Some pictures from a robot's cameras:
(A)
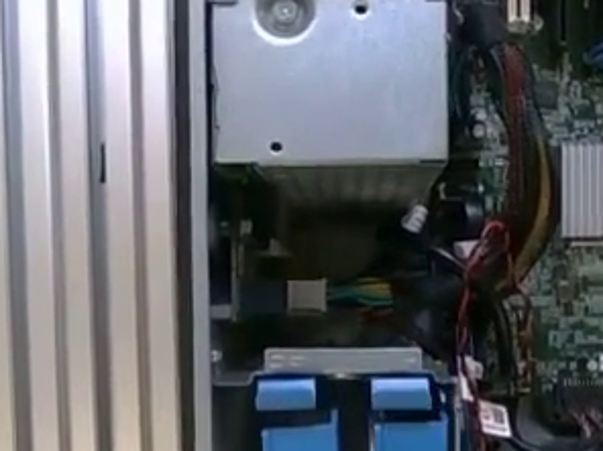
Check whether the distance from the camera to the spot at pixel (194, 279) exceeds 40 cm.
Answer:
No
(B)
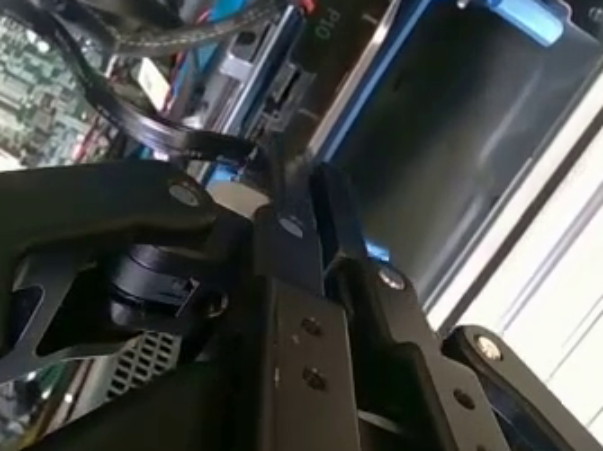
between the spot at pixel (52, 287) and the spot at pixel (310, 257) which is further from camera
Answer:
The spot at pixel (310, 257)
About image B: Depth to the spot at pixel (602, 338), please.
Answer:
38.6 cm
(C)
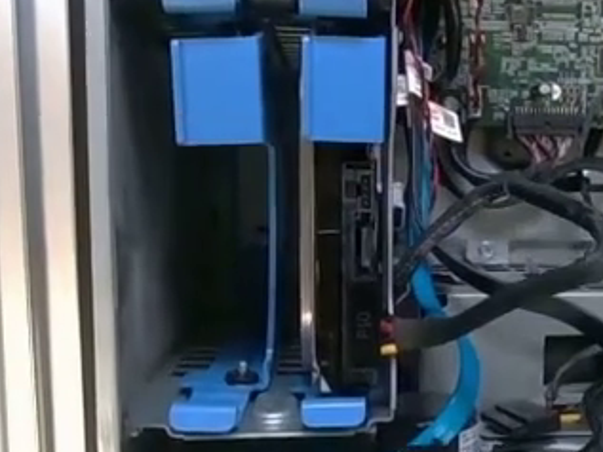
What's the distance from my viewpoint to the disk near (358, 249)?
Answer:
19.6 cm
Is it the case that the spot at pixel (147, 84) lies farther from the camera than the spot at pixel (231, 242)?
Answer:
No
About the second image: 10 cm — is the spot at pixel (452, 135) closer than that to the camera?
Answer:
No
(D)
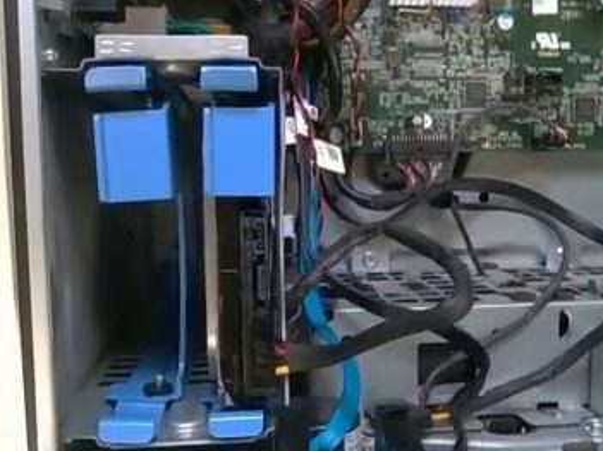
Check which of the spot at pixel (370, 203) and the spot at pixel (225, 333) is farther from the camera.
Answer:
The spot at pixel (370, 203)
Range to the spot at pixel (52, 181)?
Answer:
19.7 cm
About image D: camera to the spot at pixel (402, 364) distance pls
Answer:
26.9 cm
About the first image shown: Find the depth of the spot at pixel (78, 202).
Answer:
39.1 cm
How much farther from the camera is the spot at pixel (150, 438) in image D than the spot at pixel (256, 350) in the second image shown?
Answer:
11.0 cm
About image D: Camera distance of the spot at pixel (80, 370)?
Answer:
23.5 cm
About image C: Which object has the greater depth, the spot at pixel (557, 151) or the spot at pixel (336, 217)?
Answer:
The spot at pixel (557, 151)
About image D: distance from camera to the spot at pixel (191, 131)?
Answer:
21.6 cm
